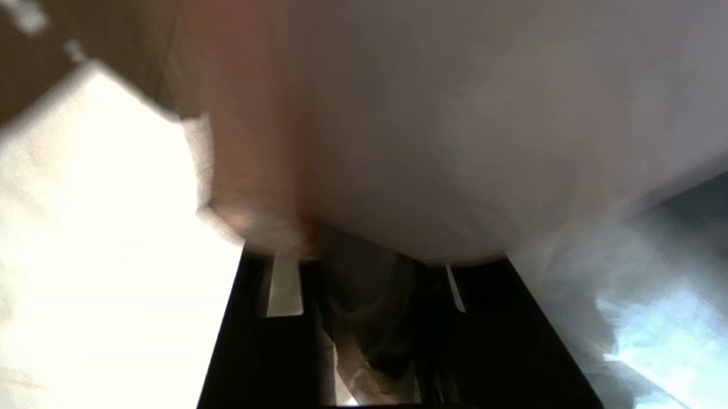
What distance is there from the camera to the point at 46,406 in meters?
0.420

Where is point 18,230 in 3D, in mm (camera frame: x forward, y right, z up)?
(356, -241, -19)

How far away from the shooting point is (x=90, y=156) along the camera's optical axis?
342 millimetres

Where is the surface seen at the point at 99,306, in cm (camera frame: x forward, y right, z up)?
(38.9, -19.7, -7.6)

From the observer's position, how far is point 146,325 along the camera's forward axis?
402mm

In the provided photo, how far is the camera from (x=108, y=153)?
34.2 centimetres

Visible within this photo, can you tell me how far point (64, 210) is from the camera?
355 millimetres

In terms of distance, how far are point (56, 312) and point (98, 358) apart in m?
0.050

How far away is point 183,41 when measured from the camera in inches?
12.56

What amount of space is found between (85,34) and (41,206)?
0.123 meters

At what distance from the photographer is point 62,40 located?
1.013 feet

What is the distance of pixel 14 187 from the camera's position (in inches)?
13.49

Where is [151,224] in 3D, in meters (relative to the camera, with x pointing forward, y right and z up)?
(0.368, -0.150, -0.014)

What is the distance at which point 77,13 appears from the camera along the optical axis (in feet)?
0.996

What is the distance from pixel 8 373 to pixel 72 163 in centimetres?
19.0
